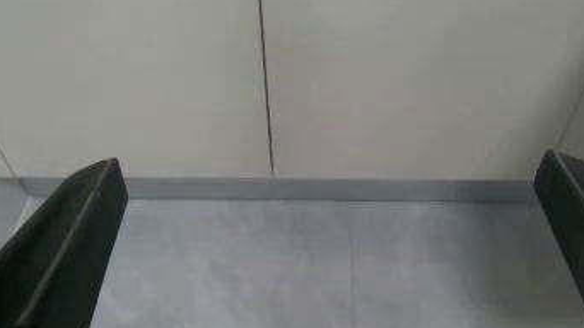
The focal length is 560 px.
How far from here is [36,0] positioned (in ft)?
2.165

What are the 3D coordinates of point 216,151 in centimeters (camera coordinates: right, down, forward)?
(-11.3, -1.8, 84.4)

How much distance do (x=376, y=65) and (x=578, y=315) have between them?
48.8 centimetres

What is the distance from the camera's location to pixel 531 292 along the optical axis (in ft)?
2.789

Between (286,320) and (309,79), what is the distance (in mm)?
364

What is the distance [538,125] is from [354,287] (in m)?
0.367

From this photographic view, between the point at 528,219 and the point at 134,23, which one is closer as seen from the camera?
the point at 134,23

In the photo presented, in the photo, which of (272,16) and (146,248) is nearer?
(272,16)

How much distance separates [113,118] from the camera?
794 millimetres

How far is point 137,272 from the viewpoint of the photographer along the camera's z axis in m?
0.900

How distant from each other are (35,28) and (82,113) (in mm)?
140

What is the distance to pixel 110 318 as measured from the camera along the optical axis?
0.840 m

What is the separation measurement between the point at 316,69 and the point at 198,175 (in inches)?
10.74

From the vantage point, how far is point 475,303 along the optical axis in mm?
843

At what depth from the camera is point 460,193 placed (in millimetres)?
977

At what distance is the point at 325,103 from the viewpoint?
30.40 inches

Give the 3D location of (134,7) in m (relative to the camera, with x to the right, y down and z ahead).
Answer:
(-0.186, -0.184, 0.667)

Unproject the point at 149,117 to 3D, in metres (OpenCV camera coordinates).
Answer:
(-0.201, -0.065, 0.792)

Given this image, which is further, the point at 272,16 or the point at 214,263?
the point at 214,263

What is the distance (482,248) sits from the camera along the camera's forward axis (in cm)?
91.4

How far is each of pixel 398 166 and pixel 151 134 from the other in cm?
37.8
